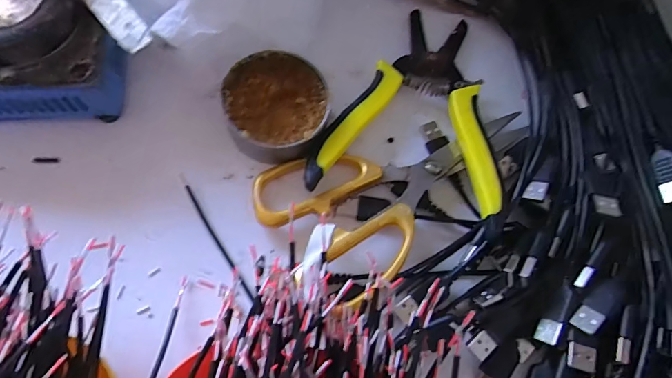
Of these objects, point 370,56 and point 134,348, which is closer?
point 134,348

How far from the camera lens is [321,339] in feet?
0.603

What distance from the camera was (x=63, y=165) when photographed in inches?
9.67

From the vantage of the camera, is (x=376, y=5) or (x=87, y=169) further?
(x=376, y=5)

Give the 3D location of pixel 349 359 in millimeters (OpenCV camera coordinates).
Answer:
(6, 76, 187)

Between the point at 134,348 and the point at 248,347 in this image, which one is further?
the point at 134,348

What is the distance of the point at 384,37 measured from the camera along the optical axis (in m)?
0.301

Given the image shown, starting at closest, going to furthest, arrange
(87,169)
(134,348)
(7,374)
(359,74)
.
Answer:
(7,374), (134,348), (87,169), (359,74)

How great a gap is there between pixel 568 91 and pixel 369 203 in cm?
15.1

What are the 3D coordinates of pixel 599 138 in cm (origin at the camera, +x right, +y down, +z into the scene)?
(16.4, -3.2, 26.1)

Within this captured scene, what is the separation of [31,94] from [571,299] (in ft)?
1.006

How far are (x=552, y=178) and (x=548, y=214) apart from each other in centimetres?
2.4

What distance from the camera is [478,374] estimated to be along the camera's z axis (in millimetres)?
234

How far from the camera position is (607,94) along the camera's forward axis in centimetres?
27.4

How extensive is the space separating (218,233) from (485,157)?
16.4cm

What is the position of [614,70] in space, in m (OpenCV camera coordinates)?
(0.184, -0.079, 0.278)

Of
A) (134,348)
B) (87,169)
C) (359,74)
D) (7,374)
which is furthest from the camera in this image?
(359,74)

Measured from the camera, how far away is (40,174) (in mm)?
241

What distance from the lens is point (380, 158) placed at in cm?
27.1

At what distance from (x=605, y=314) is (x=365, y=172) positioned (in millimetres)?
147

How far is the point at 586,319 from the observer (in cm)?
22.0

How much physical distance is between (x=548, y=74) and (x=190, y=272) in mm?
258

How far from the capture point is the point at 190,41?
0.227m
